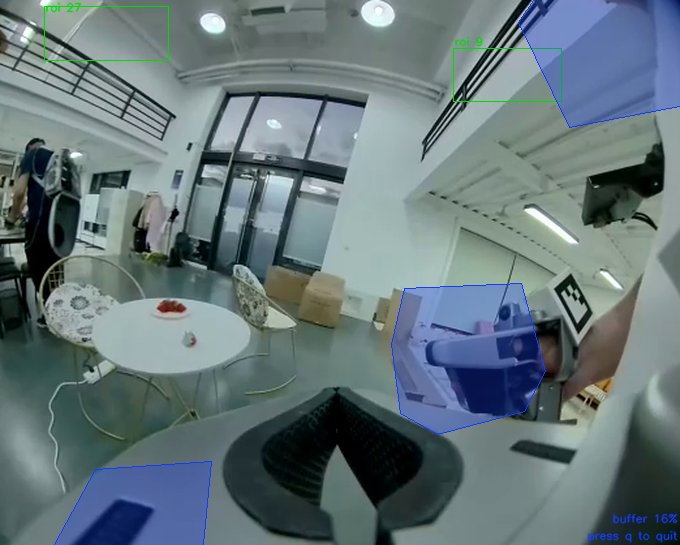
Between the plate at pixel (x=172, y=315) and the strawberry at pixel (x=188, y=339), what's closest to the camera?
The strawberry
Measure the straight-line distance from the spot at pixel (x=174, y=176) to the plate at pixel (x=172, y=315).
About 5.08 m
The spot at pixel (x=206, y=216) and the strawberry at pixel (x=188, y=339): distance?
About 4.63 m
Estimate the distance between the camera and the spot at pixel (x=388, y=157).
About 3.56 m
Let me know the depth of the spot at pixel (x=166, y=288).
About 2.37 m
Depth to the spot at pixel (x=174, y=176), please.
About 3.58 m
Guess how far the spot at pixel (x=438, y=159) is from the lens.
About 2.18 m
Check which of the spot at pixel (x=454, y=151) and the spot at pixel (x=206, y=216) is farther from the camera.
The spot at pixel (x=206, y=216)
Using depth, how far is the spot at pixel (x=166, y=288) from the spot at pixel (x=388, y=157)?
About 4.49 m
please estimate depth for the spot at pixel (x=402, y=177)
About 3.59 m
